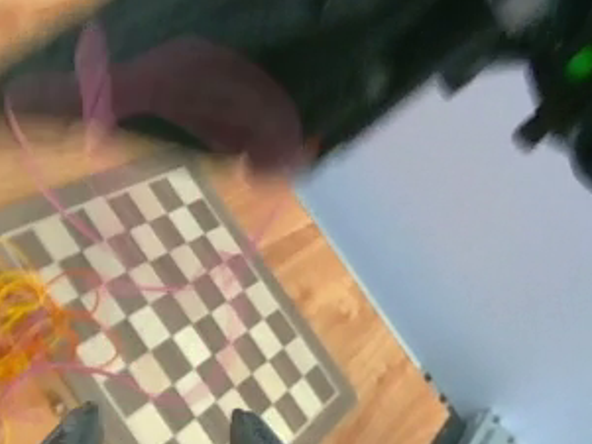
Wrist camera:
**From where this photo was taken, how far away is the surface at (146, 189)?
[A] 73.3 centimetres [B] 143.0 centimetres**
[A] 73.3 centimetres

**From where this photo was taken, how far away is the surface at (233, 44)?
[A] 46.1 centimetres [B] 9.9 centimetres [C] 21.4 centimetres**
[C] 21.4 centimetres

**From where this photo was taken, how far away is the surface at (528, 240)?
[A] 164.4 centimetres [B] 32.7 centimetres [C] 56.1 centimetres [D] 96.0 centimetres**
[D] 96.0 centimetres

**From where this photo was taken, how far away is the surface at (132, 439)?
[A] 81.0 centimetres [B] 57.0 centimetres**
[B] 57.0 centimetres

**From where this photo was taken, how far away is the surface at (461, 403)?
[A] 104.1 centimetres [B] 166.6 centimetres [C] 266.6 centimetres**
[A] 104.1 centimetres

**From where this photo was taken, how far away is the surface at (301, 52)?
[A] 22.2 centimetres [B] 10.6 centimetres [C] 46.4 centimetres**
[A] 22.2 centimetres

